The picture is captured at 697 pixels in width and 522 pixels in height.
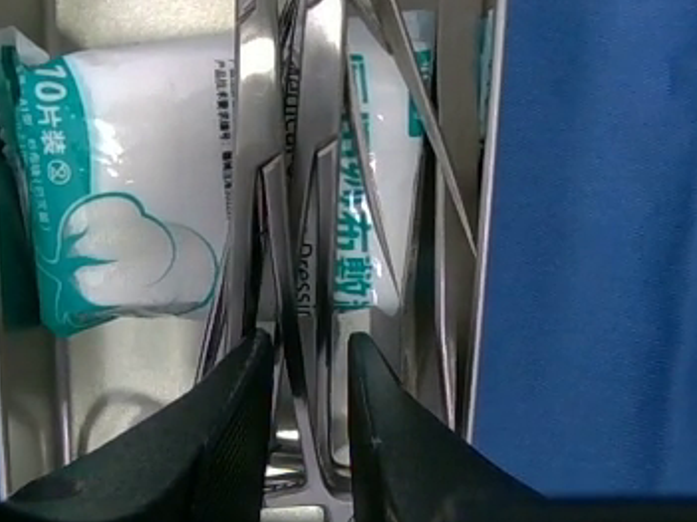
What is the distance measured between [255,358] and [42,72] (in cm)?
6.2

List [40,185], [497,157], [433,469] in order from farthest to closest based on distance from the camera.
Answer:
1. [497,157]
2. [40,185]
3. [433,469]

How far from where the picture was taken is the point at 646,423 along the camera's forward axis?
168 mm

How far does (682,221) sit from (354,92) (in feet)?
0.24

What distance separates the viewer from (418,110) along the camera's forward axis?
139mm

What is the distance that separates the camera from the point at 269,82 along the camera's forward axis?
0.433 ft

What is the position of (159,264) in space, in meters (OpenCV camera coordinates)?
(-0.035, 0.001, 0.143)

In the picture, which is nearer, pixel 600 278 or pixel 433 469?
pixel 433 469

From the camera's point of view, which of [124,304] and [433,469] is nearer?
[433,469]

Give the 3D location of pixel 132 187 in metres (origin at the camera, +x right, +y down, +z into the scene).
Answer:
(-0.039, -0.013, 0.138)

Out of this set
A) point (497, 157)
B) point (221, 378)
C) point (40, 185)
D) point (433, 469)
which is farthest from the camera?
point (497, 157)

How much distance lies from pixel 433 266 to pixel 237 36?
5.4cm

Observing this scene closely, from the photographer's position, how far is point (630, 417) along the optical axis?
0.550 feet

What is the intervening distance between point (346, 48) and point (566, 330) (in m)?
0.08

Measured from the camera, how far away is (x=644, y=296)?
162 millimetres

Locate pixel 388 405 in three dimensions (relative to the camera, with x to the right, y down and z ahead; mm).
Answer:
(5, 19, 104)

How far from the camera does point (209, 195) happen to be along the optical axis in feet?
0.46

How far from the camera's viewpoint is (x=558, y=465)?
0.17 m

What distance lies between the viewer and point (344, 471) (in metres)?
0.15

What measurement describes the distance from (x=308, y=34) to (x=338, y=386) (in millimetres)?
66

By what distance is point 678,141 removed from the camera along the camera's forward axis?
0.512ft

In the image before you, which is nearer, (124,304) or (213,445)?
(213,445)

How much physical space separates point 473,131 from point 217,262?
5.3cm
